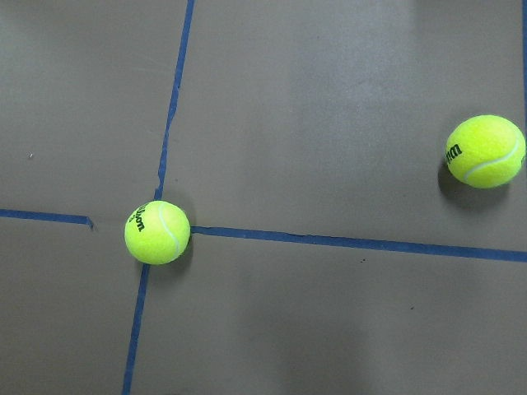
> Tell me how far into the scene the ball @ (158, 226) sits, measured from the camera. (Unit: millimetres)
Estimated at 385 mm.
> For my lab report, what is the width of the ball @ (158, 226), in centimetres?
It's about 6.6 cm across.
